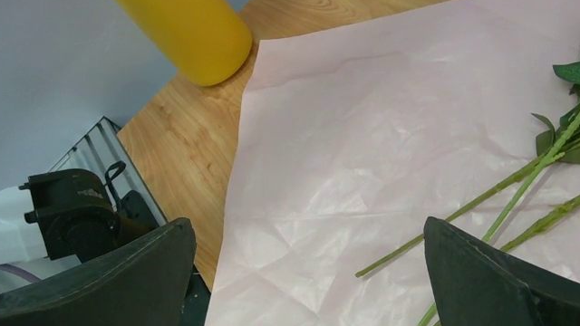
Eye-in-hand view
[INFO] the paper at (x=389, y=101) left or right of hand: right
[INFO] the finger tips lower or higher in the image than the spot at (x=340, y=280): higher
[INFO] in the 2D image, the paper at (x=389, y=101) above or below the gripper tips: above
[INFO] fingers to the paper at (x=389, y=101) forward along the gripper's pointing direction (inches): 10.5
